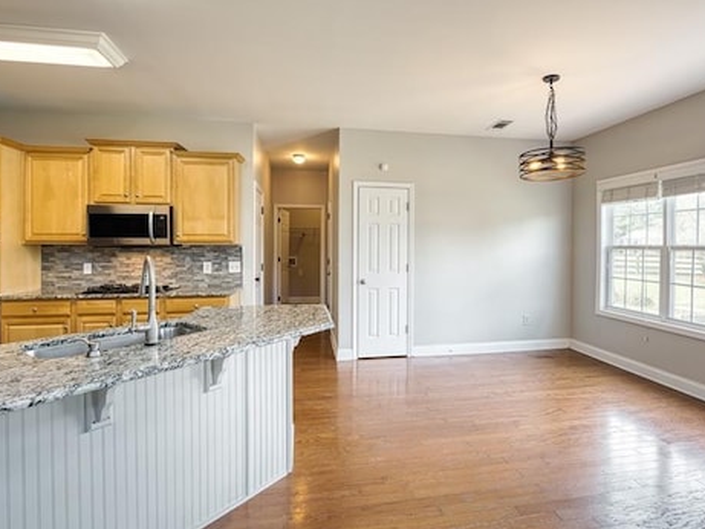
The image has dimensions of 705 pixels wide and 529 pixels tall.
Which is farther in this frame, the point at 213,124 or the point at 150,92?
the point at 213,124

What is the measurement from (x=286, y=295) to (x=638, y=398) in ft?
22.8

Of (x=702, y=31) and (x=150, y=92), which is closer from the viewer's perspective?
(x=702, y=31)

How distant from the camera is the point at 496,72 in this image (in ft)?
10.3

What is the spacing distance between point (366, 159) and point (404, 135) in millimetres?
547

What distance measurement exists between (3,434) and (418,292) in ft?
13.2

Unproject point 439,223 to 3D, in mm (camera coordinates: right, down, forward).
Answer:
(1045, -487, 5084)

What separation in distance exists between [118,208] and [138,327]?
2246 millimetres

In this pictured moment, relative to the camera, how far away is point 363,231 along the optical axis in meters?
4.97

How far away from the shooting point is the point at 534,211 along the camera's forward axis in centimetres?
522

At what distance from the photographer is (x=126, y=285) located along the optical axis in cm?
449

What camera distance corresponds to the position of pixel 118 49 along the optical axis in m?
2.94

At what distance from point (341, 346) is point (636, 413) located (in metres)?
2.90

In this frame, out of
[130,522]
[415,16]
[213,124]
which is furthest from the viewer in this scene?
[213,124]

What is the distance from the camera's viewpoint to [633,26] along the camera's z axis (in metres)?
2.42

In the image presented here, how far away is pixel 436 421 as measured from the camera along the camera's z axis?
3300 millimetres

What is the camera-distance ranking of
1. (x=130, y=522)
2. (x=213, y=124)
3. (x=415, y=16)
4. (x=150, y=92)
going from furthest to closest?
1. (x=213, y=124)
2. (x=150, y=92)
3. (x=415, y=16)
4. (x=130, y=522)

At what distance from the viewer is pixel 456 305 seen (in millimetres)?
5161

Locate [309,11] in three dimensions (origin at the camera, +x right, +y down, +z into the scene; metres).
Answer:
(-0.24, -1.43, 2.41)

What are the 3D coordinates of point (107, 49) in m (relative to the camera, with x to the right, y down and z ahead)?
(-1.56, -1.38, 2.84)

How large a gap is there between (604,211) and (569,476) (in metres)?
3.32

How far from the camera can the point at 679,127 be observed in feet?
12.2

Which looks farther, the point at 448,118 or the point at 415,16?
the point at 448,118
